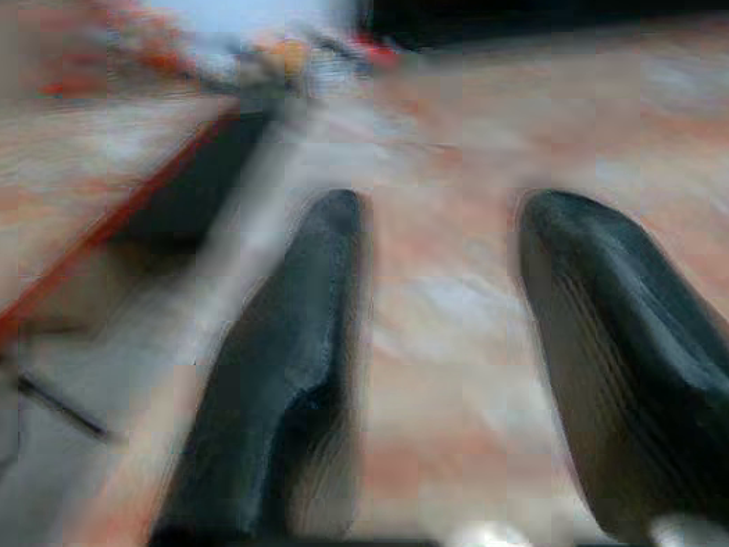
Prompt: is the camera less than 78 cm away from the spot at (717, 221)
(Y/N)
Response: Y.

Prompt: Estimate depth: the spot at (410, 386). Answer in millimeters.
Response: Approx. 250 mm.

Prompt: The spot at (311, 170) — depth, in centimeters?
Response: Approx. 50.5 cm.

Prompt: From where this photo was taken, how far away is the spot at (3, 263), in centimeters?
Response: Approx. 41.7 cm.

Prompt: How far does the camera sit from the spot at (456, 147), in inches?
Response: Approx. 19.9 in.

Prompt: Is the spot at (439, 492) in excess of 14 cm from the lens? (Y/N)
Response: Y.

